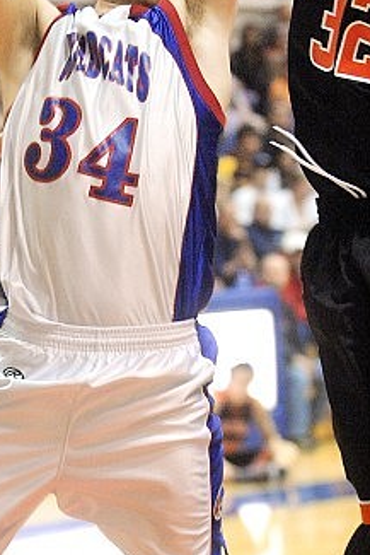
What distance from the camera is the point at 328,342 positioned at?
4063 millimetres

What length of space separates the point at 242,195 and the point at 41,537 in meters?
5.20

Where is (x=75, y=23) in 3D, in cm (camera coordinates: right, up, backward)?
(-25, 59, -429)

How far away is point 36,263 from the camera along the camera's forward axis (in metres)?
4.20

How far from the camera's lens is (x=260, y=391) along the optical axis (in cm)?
1358

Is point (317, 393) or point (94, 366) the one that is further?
point (317, 393)

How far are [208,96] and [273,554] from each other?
6.68 meters

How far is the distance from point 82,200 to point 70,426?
0.50 m

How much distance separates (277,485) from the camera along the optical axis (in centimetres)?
1337

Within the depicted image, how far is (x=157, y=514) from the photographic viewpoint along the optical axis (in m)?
4.18

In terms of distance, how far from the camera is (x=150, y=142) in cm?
421

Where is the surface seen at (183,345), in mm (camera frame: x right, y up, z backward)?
(-4, -157, -4265)

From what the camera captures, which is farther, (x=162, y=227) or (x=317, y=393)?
(x=317, y=393)

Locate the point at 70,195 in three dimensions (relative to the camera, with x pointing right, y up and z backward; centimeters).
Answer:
(-26, 18, -414)

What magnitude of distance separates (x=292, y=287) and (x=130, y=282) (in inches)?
416

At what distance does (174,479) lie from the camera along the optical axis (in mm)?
4153

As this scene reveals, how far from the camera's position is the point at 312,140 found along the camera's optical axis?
4.11 m

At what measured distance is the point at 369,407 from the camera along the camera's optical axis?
4.02 metres

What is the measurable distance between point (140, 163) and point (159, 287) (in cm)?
29

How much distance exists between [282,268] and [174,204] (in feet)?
34.2

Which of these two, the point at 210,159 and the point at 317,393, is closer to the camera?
the point at 210,159
